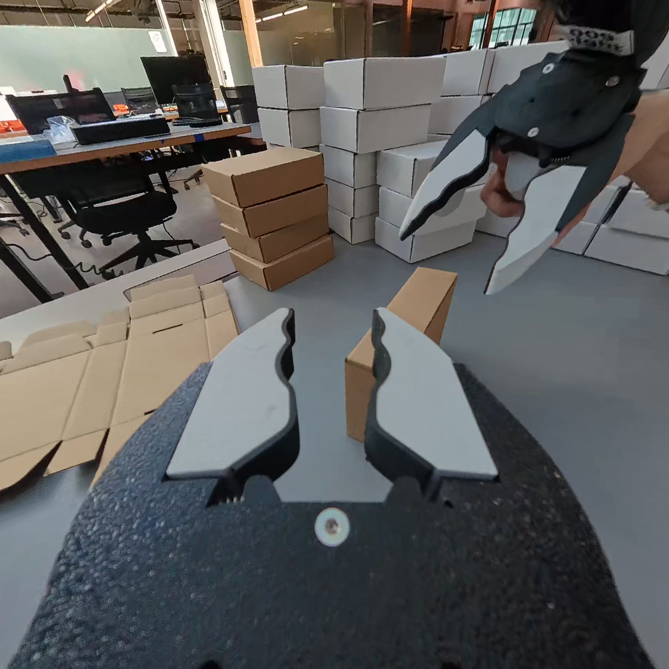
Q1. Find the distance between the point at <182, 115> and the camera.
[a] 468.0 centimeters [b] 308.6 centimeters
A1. b

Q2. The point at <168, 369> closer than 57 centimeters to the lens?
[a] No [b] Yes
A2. b

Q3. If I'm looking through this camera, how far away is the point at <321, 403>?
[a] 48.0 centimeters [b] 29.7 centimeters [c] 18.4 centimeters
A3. b

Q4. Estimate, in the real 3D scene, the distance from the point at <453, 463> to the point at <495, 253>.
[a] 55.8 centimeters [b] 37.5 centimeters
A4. a

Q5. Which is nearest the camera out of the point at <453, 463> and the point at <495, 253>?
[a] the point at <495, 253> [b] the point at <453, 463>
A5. b

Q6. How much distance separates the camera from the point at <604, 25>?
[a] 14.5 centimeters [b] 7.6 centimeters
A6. a

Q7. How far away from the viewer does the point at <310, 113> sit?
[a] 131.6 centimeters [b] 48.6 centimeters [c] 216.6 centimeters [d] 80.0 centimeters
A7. b

